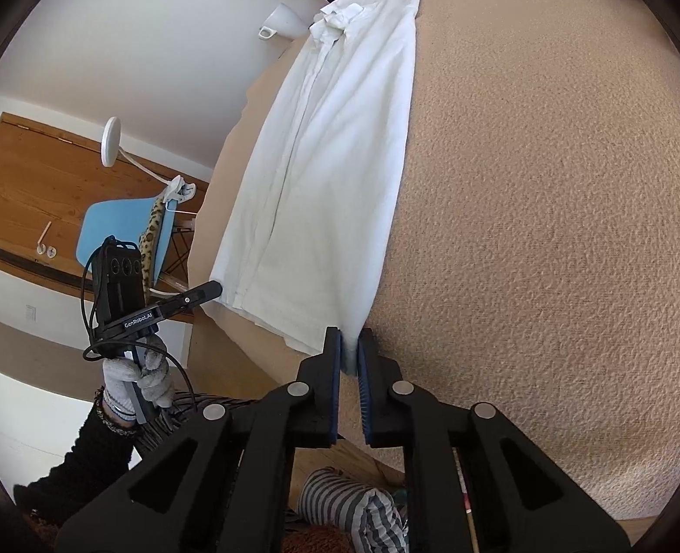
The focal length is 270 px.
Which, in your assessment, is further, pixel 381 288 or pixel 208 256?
pixel 208 256

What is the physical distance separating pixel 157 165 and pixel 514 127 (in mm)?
1813

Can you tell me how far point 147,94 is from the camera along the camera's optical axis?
712mm

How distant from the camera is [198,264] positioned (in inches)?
15.44

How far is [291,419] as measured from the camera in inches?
2.65

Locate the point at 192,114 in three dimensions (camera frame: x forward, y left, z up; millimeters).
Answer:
(899, 663, 711)

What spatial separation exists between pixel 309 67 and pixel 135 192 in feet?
4.85

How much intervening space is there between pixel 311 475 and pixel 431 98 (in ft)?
1.91

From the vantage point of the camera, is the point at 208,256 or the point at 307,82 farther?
the point at 208,256

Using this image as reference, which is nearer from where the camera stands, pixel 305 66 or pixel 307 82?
pixel 307 82

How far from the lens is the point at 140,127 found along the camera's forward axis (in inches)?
39.13

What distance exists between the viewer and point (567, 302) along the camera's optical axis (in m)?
0.06

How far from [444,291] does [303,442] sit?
74 mm

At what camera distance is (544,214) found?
2.93 inches

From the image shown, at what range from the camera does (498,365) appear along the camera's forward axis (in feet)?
0.26

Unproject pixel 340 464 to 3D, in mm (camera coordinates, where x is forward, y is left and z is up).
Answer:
(561, -1, -480)

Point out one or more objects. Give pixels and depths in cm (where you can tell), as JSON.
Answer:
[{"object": "blue chair", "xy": [123, 233], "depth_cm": 79.9}, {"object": "white mug", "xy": [282, 21]}]

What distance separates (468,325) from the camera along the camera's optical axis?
0.09 meters
